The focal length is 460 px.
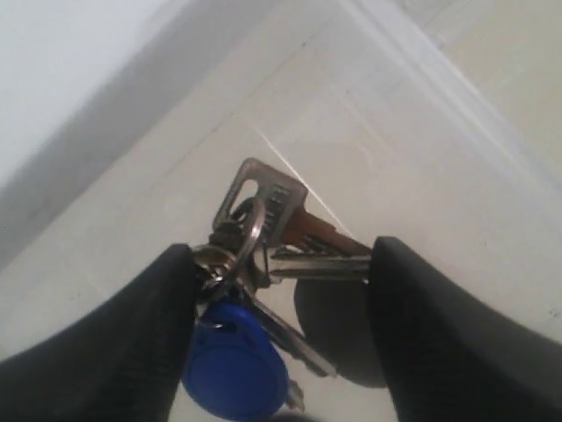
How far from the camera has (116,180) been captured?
32.3 cm

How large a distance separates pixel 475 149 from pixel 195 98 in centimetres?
18.2

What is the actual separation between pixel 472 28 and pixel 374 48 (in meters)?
0.06

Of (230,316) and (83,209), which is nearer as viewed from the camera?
(230,316)

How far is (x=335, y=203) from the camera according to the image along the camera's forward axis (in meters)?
0.29

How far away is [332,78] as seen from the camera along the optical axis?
295mm

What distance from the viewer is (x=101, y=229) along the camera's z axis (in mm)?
323

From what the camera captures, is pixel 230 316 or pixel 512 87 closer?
pixel 230 316

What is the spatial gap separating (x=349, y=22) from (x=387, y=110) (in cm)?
6.2

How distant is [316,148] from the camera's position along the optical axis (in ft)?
0.96

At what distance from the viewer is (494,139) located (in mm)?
276

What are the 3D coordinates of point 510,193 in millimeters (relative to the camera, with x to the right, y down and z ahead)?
(133, -10, 272)

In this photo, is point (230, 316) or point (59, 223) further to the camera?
point (59, 223)

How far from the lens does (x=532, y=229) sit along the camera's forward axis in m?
0.27

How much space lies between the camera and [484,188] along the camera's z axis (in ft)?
0.90

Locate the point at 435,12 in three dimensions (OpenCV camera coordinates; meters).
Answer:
(0.095, -0.122, 0.285)

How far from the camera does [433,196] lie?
0.28m

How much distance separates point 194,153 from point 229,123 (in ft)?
0.10

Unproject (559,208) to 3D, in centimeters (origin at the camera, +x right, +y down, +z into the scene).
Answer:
(15.8, -0.2, 26.7)

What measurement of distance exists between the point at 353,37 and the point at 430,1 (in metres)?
0.05

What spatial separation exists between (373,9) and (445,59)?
5.5 cm
